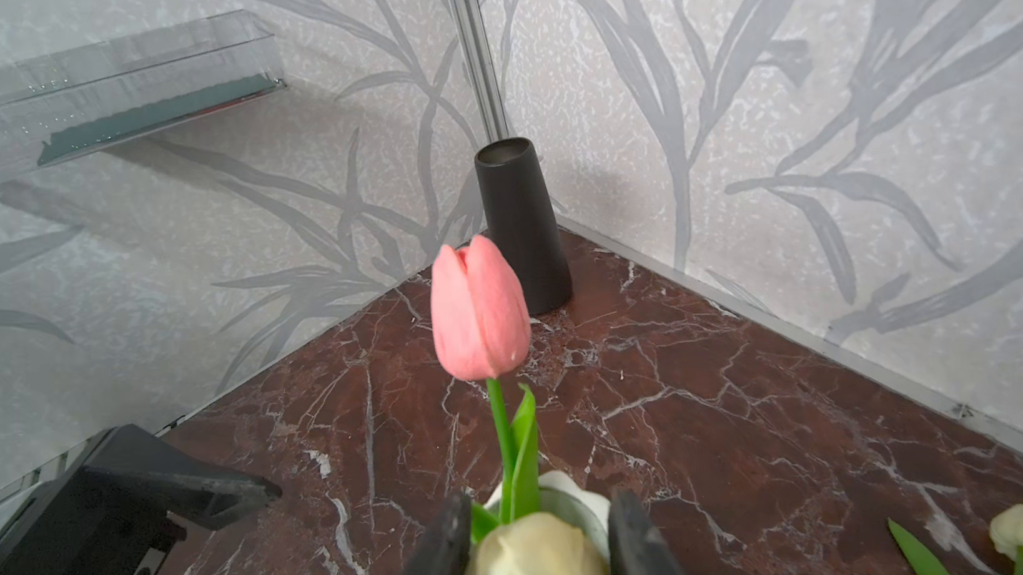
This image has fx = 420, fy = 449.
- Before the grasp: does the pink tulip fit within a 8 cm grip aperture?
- Yes.
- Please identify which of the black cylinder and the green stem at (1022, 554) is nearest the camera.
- The green stem.
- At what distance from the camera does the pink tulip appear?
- 14 cm.
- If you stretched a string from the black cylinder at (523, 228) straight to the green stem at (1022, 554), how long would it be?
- 48 cm.
